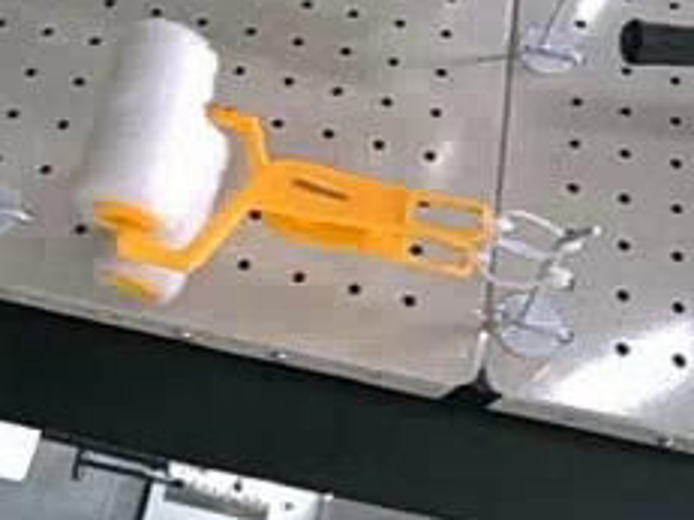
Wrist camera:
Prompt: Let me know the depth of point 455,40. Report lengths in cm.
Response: It's about 41.2 centimetres away.

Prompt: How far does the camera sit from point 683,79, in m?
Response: Maybe 0.426 metres.

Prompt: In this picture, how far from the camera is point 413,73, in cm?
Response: Roughly 39.7 centimetres.

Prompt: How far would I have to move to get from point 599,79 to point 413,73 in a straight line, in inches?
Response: About 4.5 inches apart.

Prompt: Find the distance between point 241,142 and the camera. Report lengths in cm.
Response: Looks like 35.0 centimetres.

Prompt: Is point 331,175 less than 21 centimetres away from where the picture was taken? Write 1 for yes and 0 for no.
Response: 0

